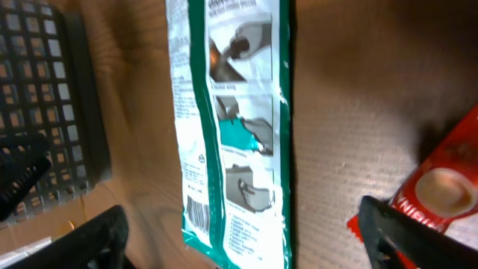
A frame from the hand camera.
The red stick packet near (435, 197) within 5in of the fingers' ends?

yes

